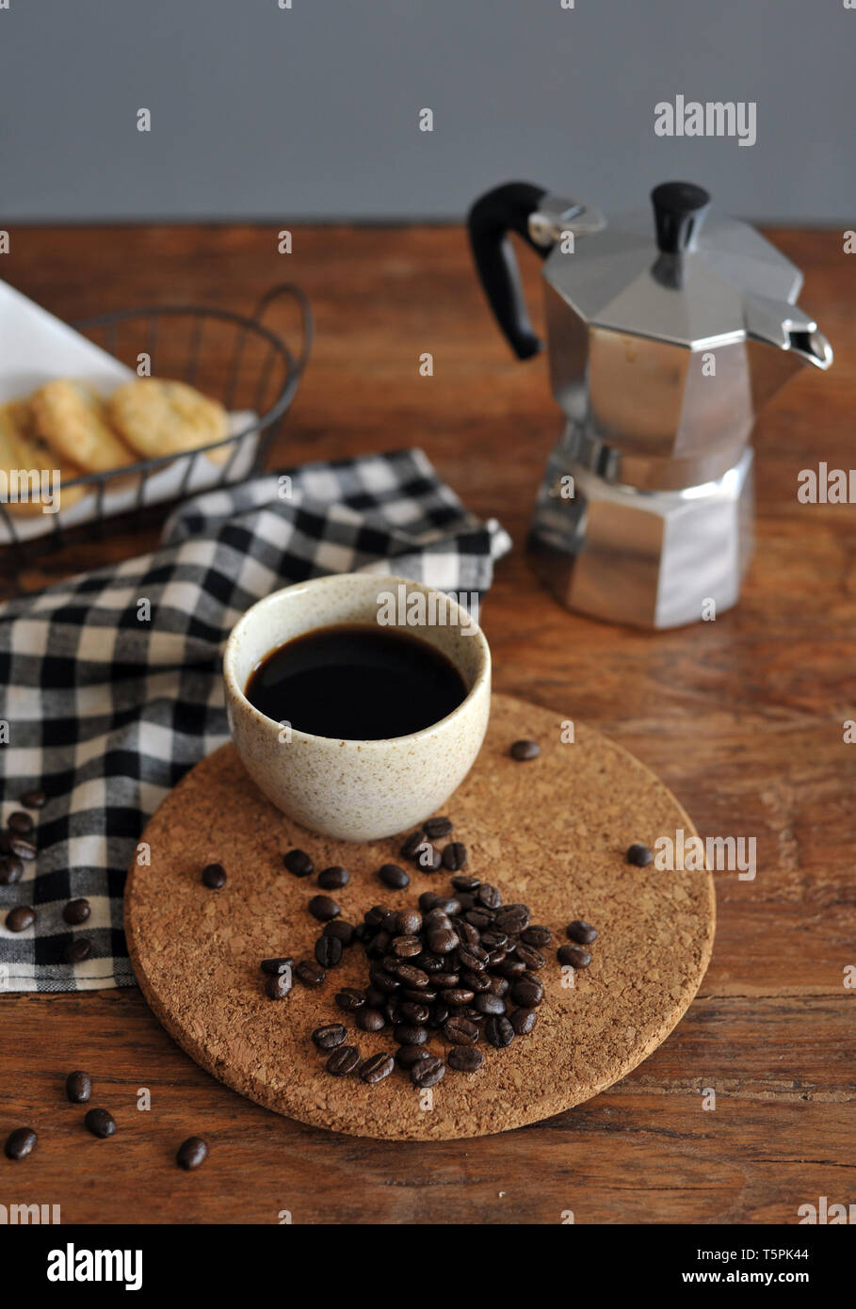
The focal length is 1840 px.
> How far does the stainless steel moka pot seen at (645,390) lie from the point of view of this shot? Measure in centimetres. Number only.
70.6
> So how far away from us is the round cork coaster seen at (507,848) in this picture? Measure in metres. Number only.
0.667
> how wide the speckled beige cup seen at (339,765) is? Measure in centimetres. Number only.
9.3
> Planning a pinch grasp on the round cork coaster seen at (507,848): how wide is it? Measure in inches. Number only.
7.9
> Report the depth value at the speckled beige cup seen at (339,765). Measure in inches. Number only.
24.3
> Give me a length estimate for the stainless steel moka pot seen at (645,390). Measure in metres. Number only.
0.173
